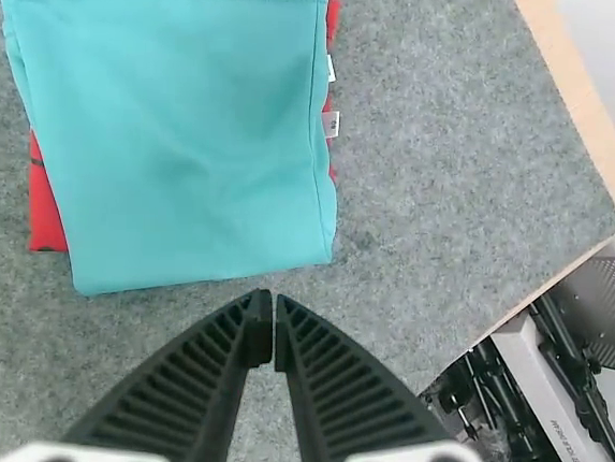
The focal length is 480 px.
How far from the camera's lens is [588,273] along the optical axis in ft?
2.947

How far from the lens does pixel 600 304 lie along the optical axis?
0.917 m

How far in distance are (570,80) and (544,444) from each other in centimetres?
101.5

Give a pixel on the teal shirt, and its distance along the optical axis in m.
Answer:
[167,118], 0.236 m

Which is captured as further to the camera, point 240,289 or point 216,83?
point 240,289

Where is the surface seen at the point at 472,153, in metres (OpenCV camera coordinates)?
(0.119, -0.056, 0.350)

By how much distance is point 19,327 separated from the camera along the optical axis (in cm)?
26.6

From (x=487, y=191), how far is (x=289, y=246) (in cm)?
18.2

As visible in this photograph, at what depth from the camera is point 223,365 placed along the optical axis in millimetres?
105

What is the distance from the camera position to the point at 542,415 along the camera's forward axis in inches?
42.97

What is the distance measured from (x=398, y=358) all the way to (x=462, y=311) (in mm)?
58

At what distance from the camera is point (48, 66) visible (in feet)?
0.730

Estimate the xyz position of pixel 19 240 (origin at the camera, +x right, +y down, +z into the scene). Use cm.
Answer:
(-16.0, 0.5, 27.0)

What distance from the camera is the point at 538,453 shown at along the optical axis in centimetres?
111.5

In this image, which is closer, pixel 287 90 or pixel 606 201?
pixel 287 90

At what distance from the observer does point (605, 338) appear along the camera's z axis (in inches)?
37.47

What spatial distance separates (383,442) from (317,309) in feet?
0.760

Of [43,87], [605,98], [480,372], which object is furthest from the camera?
[480,372]
